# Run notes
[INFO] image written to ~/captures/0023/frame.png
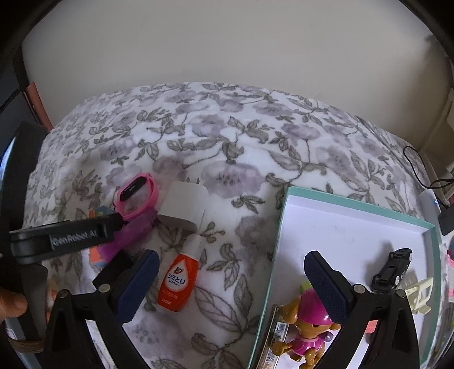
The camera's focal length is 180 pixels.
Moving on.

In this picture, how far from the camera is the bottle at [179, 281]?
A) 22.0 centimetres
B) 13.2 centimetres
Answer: B)
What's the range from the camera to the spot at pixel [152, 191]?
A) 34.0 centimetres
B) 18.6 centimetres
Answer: B)
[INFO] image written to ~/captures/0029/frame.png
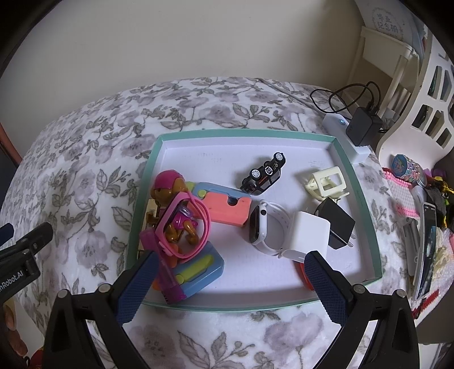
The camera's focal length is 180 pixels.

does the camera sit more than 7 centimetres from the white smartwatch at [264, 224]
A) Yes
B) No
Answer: A)
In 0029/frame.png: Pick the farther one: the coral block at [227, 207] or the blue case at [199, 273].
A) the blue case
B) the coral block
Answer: B)
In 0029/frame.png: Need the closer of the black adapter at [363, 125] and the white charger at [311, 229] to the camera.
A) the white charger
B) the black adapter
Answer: A)
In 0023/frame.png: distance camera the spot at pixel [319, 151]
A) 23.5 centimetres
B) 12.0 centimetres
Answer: A)
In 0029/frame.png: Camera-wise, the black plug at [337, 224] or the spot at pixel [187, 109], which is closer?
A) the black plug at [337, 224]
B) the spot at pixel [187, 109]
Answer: A)
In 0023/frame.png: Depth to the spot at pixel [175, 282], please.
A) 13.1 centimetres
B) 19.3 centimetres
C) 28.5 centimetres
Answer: A)
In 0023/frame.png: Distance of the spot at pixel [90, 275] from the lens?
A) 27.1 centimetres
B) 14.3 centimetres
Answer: B)
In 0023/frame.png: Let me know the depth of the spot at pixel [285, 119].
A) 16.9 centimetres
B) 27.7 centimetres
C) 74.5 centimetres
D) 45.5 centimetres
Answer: B)
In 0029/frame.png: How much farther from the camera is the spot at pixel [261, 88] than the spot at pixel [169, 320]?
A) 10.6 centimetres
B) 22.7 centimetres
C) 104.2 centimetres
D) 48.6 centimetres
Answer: B)
